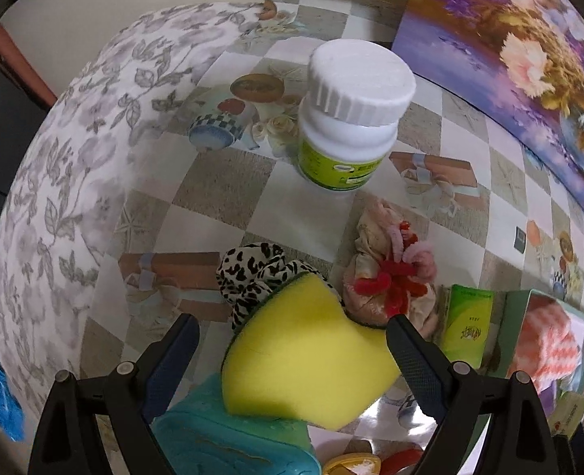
range to pixel (215, 327):
16.2 cm
pixel (488, 356) observed depth:
15.4 cm
front-most of pixel (109, 352), pixel (343, 408):
pixel (343, 408)
pixel (175, 175) depth (from camera):
18.7 cm
pixel (480, 285) distance to camera:
16.8 cm
pixel (225, 158) camera distance:
19.0 cm
